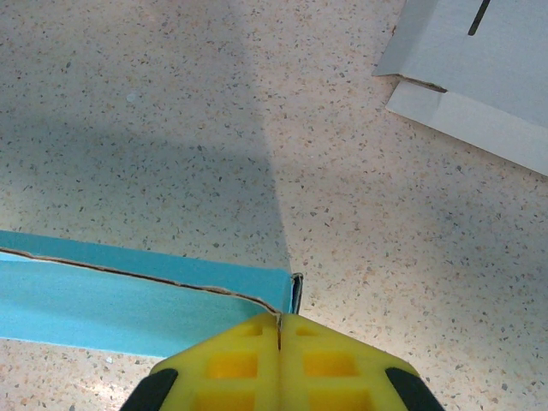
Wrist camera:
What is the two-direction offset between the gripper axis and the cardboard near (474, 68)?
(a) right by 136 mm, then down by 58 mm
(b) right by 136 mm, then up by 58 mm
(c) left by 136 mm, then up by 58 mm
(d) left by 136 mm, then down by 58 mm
(b)
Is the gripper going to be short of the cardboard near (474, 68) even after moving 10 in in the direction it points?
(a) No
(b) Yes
(a)
